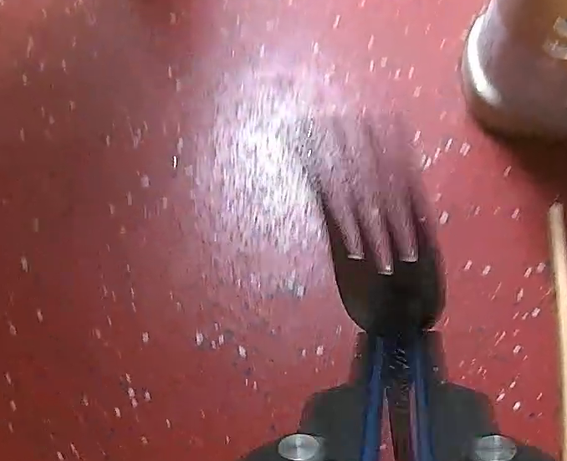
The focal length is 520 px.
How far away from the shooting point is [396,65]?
329 millimetres

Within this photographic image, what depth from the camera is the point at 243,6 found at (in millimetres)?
356

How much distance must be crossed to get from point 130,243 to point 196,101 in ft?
0.330

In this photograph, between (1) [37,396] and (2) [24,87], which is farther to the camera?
(2) [24,87]

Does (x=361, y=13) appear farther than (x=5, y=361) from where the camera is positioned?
Yes

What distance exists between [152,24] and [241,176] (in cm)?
14.9

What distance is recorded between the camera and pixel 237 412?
0.251 meters

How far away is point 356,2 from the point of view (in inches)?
13.91

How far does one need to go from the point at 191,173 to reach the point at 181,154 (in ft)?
0.051

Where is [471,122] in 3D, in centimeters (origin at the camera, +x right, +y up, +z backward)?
(11.8, 6.9, -30.9)

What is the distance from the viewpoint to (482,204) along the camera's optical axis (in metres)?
0.287

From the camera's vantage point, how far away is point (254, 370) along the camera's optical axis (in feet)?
0.852

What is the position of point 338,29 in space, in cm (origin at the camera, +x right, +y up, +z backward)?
(3.4, 14.0, -34.3)

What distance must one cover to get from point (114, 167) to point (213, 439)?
0.168 m

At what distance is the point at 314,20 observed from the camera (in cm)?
34.7

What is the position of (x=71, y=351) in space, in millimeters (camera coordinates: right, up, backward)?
(-121, -66, -268)

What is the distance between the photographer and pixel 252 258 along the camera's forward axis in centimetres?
28.2

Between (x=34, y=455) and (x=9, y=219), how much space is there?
14.2cm

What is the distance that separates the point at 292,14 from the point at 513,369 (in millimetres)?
277

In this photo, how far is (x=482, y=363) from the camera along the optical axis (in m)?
0.253
